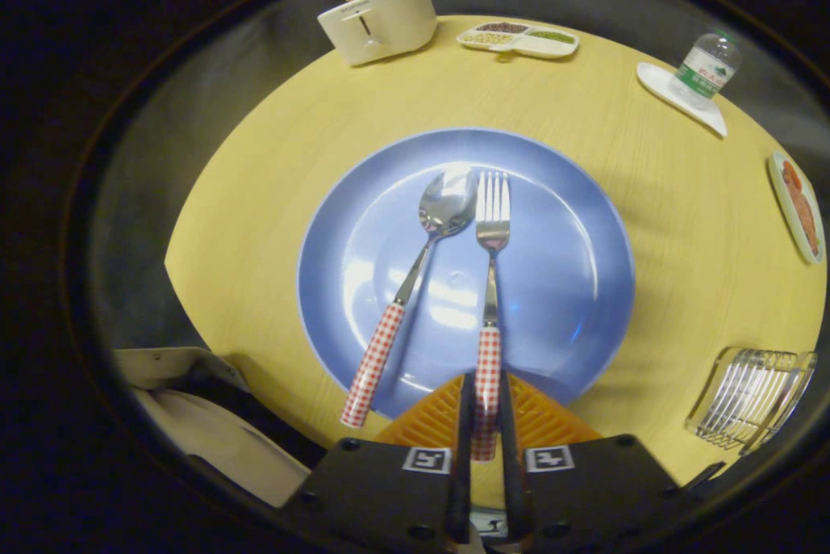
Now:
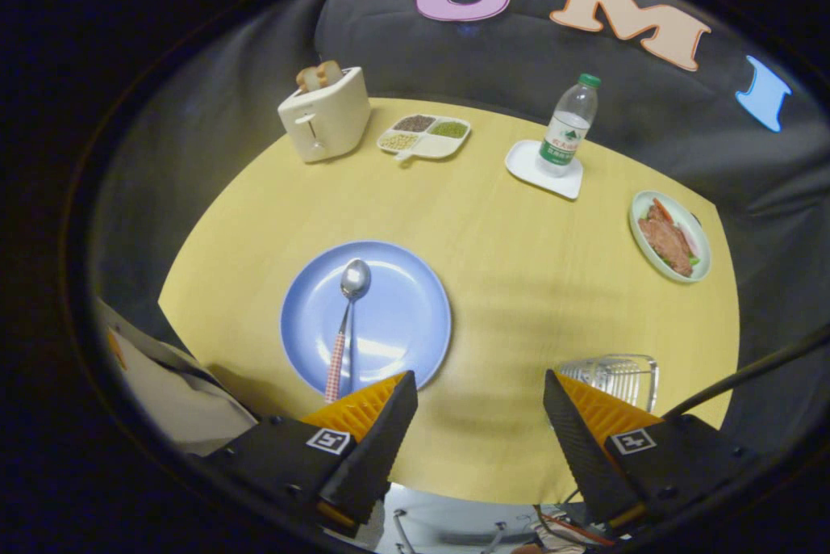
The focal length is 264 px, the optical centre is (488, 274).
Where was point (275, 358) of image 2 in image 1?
[298, 335]
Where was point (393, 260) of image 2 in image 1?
[515, 163]
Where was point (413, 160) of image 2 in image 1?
[513, 55]
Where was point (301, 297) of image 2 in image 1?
[339, 234]
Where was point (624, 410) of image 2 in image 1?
on the gripper
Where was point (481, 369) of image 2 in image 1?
[642, 359]
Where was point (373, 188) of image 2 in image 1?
[459, 81]
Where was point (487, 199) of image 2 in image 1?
[631, 109]
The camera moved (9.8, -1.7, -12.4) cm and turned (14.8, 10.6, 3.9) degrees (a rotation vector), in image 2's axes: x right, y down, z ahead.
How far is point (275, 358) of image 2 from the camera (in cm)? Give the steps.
In image 1: (298, 335)
Lens distortion: too large to triangulate
Depth ≈ 24.7 cm
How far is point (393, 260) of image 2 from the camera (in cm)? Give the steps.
In image 1: (515, 163)
Lens distortion: too large to triangulate
Depth ≈ 30.6 cm
